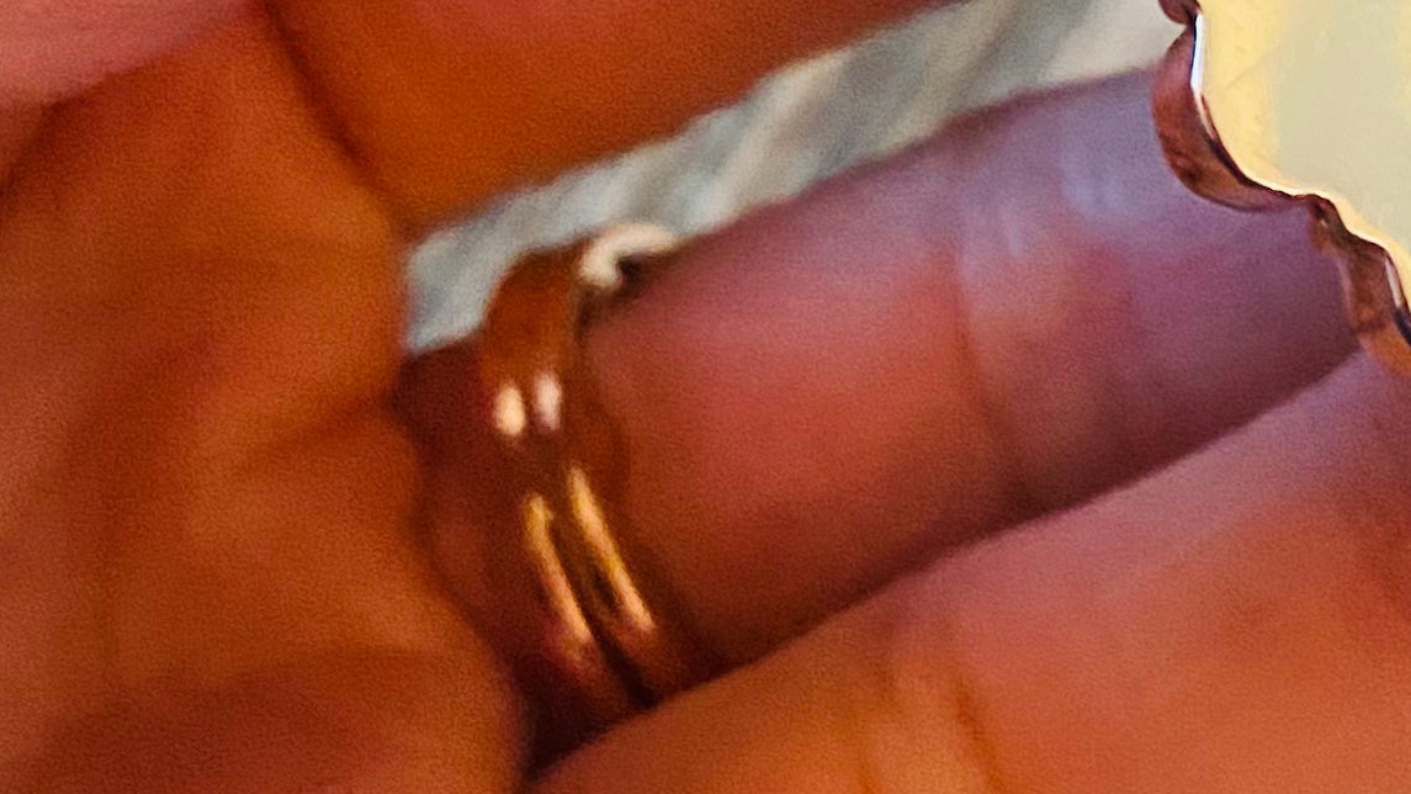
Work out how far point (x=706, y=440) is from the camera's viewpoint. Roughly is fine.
18 centimeters.
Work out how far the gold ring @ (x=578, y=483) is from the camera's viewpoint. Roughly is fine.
17 centimeters.
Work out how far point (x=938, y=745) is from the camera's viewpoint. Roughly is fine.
17 centimeters.
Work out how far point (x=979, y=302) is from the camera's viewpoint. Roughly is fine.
18 centimeters.
